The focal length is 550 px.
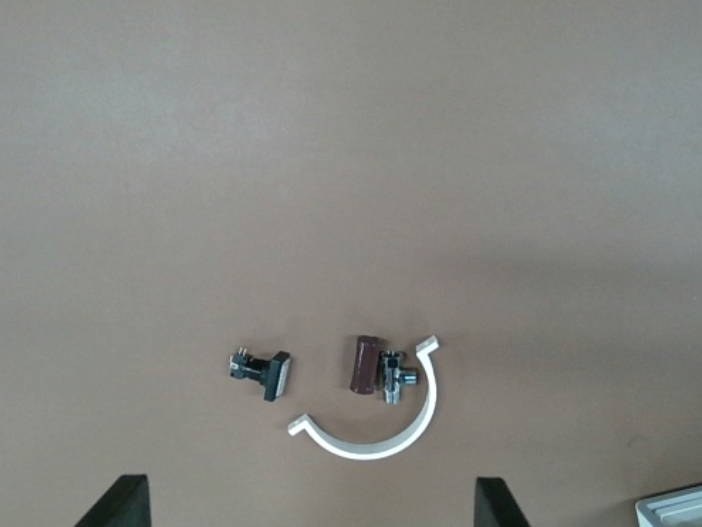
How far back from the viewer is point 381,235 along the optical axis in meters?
0.603

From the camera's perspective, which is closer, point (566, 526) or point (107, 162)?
point (107, 162)

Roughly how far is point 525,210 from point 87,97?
0.478 metres

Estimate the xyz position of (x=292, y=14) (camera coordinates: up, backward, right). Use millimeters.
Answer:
(250, -569, -60)

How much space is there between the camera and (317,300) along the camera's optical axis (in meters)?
0.615

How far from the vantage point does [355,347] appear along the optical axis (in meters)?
0.623

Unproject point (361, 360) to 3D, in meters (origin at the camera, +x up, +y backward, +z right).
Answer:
(-0.107, -0.602, 0.012)

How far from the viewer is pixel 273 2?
1.863ft

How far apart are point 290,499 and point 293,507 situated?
1.2 centimetres

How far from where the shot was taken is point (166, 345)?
626 millimetres

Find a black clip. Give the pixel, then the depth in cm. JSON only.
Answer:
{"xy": [263, 370], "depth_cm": 60.9}

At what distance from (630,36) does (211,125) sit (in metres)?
0.437

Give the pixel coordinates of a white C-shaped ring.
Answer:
(370,452)

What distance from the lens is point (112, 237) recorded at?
608mm

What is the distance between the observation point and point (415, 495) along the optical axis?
65.2 cm

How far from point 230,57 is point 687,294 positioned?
55.4cm

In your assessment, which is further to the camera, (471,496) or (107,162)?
(471,496)

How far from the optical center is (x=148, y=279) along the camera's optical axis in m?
0.614
